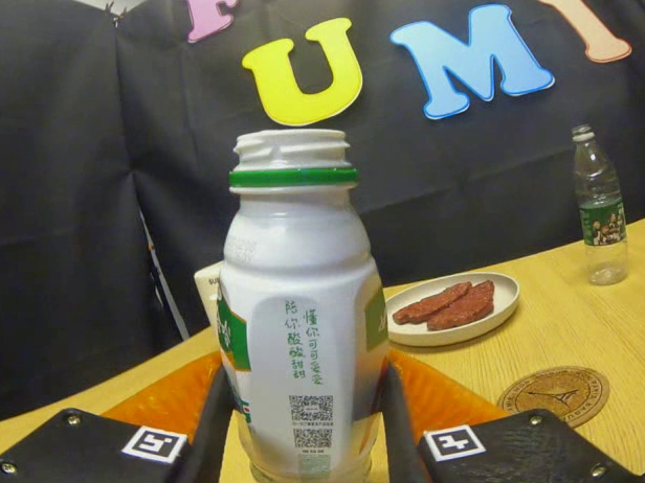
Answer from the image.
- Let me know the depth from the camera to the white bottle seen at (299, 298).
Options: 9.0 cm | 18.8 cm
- 9.0 cm
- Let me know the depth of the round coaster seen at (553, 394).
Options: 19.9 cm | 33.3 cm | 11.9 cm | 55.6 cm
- 19.9 cm
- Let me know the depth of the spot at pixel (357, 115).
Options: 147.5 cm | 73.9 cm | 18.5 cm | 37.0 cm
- 73.9 cm
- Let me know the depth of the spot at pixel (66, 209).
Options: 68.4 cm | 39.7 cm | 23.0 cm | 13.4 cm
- 68.4 cm
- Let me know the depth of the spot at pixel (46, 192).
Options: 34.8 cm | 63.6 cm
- 63.6 cm
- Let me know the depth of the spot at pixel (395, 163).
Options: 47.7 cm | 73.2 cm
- 73.2 cm
